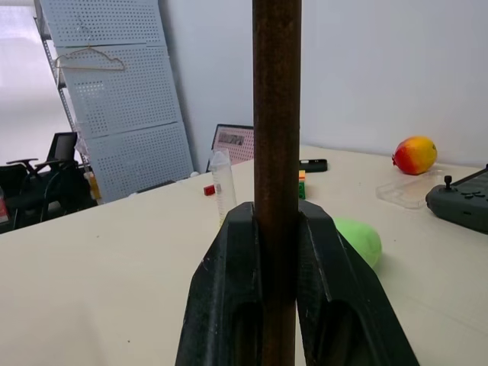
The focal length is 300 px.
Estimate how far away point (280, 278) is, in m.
0.08
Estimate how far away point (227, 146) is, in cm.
115.6
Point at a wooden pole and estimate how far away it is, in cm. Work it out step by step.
Position in the image: (276, 114)
Edges: (254, 183), (297, 183)
Size in the image = 297 - 254 = 43 px
Physical size: about 1.1 cm
Distance from the camera = focal length * physical size / size in the image = 300 * 1.1 / 43 = 7.7 cm
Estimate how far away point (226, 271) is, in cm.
6.4
